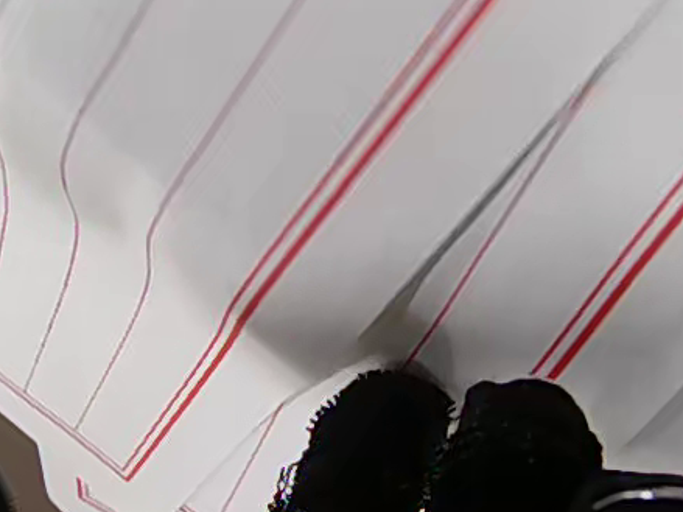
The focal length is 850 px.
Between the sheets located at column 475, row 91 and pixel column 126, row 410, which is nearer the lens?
The sheets located at column 475, row 91

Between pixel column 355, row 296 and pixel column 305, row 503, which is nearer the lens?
Pixel column 305, row 503

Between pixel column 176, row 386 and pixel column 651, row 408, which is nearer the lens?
Pixel column 651, row 408

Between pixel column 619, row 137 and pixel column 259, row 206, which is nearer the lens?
Pixel column 619, row 137

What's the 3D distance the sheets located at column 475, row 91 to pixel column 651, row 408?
4.8 centimetres

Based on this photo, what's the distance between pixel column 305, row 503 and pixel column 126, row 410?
9.7 centimetres

